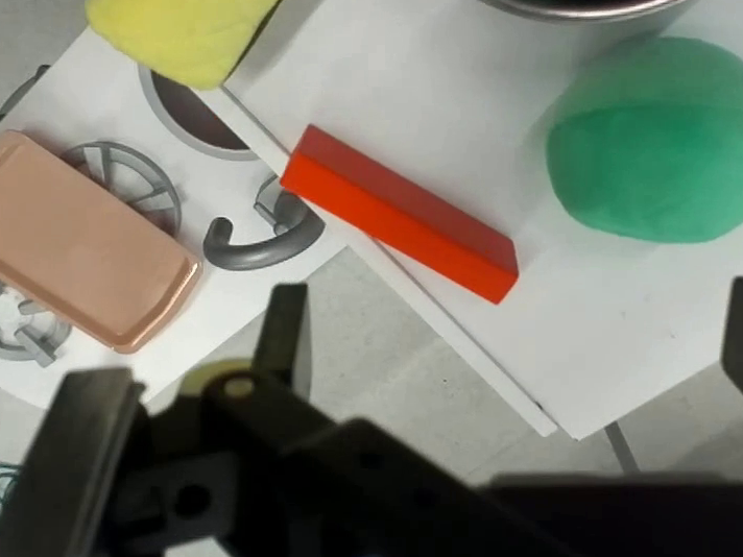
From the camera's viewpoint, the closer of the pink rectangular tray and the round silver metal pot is the round silver metal pot.
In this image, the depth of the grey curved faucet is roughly 55.8 centimetres.
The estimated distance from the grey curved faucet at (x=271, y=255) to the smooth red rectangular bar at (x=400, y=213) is 30.9 centimetres.
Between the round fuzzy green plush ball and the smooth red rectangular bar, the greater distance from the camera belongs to the smooth red rectangular bar.
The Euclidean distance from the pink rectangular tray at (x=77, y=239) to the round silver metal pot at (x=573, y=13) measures 61.9 centimetres.
